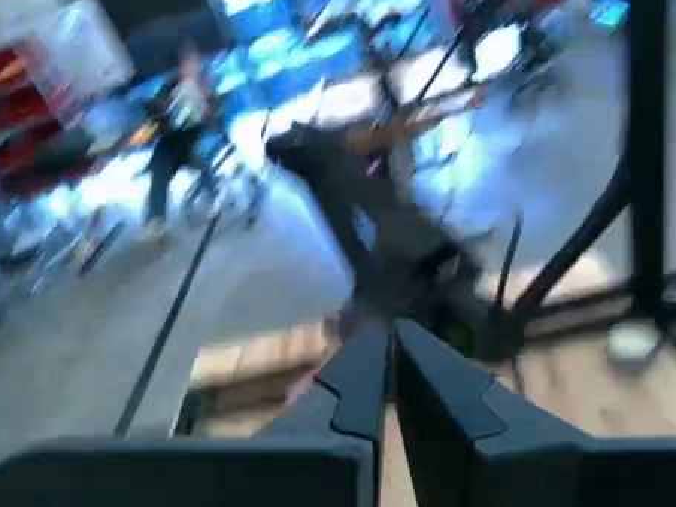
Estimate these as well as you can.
Input: what's the real distance pixel 160,155 to pixel 582,111
Output: 9.2 ft
Input: Estimate depth: pixel 245,363.
Output: 2.9 ft
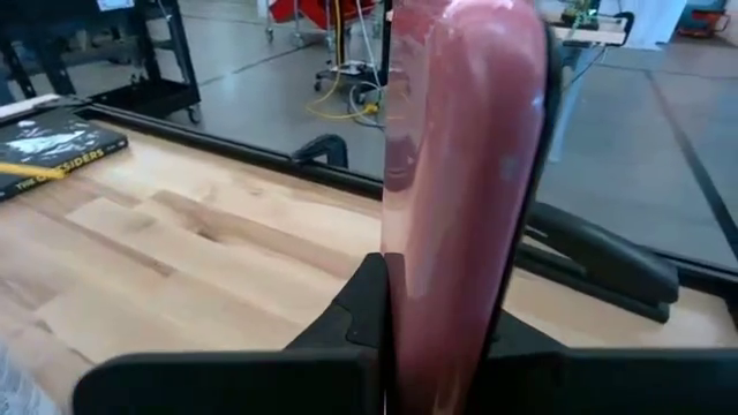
Input: what's the real distance pixel 170,198 to pixel 272,97
Output: 9.5 ft
Input: Estimate depth: pixel 713,113.
Output: 9.6 ft
